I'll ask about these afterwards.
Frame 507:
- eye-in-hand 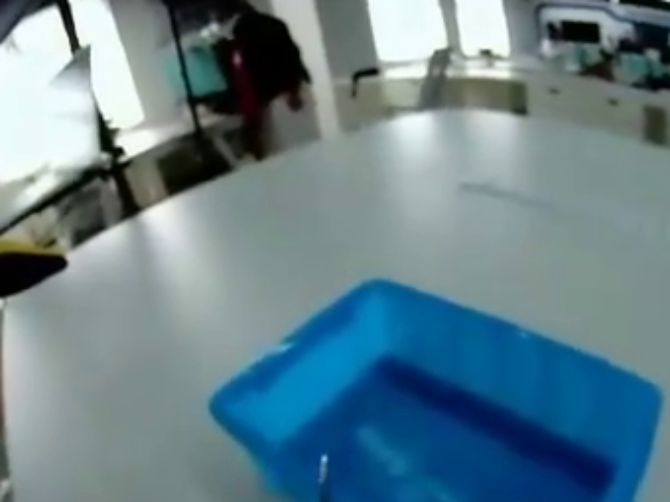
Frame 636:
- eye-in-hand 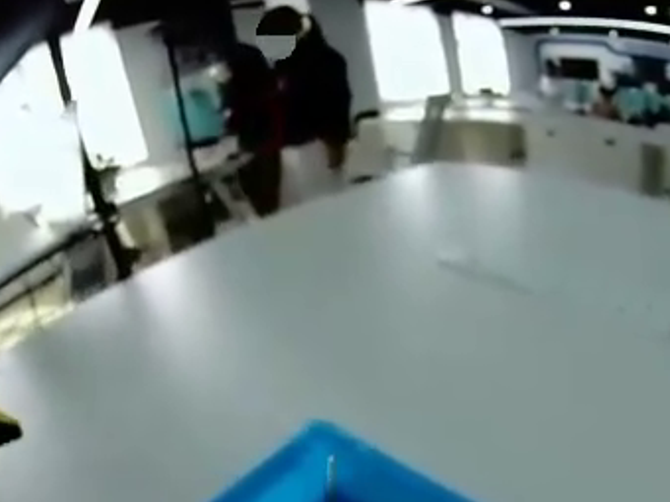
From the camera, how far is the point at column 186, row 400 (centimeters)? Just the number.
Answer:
35
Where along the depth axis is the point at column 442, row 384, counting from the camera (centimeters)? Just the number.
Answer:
32
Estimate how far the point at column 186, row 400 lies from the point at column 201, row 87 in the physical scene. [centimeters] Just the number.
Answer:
178
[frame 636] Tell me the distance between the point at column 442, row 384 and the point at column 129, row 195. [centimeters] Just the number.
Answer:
205
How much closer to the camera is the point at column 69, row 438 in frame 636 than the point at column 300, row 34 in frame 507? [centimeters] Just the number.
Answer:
324
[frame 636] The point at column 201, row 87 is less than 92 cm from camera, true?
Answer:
no
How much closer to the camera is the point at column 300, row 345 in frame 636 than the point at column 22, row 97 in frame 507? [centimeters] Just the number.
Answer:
247
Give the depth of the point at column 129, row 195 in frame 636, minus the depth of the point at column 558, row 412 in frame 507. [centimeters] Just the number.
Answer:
180
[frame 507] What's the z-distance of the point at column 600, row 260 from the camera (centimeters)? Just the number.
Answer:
33
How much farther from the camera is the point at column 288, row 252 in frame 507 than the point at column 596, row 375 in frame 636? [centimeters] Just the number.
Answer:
14
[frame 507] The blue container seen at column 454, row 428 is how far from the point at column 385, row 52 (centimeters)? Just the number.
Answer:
484
